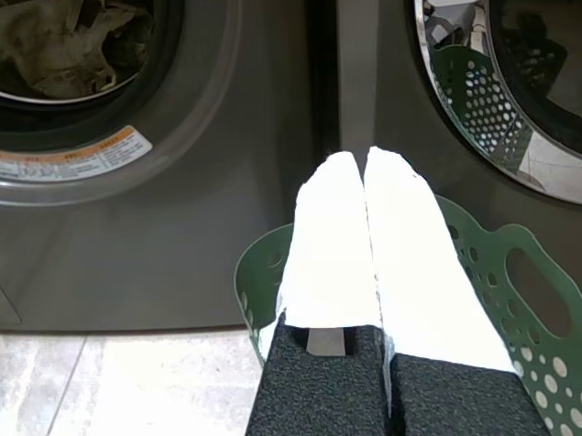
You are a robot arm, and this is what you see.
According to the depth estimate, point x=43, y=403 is 90.9 cm from the camera.
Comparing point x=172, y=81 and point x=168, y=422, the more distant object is point x=168, y=422.
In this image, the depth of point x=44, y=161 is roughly 77.6 cm.
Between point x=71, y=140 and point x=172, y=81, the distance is 16.4 cm.
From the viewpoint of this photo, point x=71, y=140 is 76.2 cm away.
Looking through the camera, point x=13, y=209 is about 79.0 cm away.
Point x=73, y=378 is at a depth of 93.3 cm.
